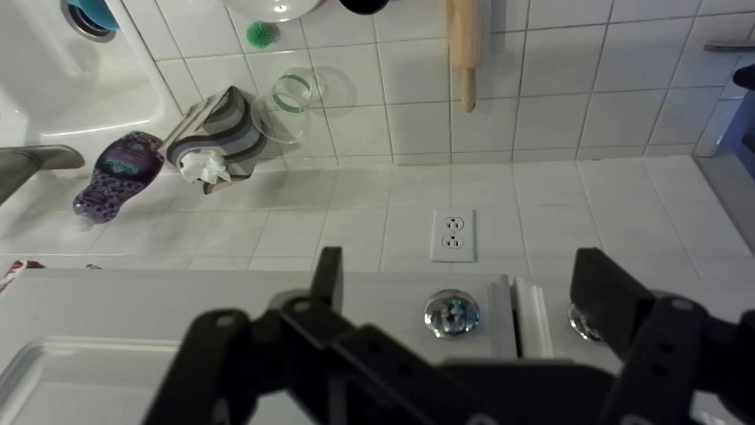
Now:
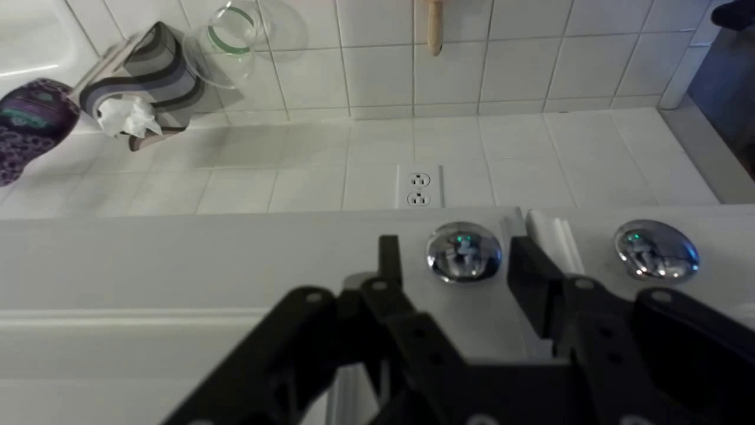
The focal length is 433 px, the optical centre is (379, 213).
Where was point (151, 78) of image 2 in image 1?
[224, 135]
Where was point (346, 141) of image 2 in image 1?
[389, 185]
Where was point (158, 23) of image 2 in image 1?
[231, 87]
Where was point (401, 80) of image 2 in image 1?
[440, 131]
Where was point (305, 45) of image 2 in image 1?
[354, 103]
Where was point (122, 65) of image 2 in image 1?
[202, 125]
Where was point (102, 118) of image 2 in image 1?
[183, 168]
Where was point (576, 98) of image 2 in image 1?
[608, 147]
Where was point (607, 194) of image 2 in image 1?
[636, 242]
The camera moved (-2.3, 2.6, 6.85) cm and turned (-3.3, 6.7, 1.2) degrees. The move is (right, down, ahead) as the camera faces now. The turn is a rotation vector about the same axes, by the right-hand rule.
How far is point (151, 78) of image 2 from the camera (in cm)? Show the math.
Same point in image 1: (224, 135)
Lens distortion: small
Corrected for the turn = (224, 135) rotated by (3.3, -6.7, -1.2) degrees = (160, 108)
Shift in y = 108 - 78 = 30 px
Pixels from centre = 108 - 213 = -105 px
Depth = (focal length * move down - pixels from centre * move ahead) / shift = (433 * 2.6 - (-105) * 6.85) / 30 = (1125.8 - (-719.25)) / 30 = 1845.05 / 30 = 61.5 cm
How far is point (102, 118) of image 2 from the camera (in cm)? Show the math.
Same point in image 1: (183, 168)
Lens distortion: small
Corrected for the turn = (183, 168) rotated by (3.3, -6.7, -1.2) degrees = (115, 144)
Shift in y = 144 - 118 = 26 px
Pixels from centre = 144 - 213 = -69 px
Depth = (focal length * move down - pixels from centre * move ahead) / shift = (433 * 2.6 - (-69) * 6.85) / 26 = (1125.8 - (-472.65)) / 26 = 1598.45 / 26 = 61.5 cm
